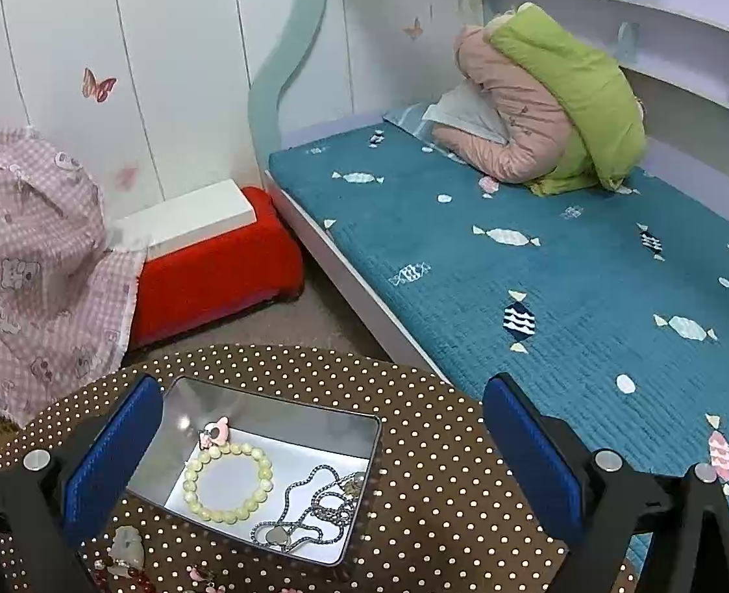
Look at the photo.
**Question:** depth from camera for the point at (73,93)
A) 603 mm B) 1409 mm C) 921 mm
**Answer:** C

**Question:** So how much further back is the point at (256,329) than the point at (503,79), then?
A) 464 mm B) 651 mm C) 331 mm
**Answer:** C

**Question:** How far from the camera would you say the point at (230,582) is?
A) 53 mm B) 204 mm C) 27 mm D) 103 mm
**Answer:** B

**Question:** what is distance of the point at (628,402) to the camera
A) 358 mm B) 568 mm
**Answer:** B

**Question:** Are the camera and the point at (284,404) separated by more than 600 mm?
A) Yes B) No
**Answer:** B

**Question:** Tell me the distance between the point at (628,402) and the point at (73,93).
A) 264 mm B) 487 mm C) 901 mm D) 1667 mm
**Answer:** D

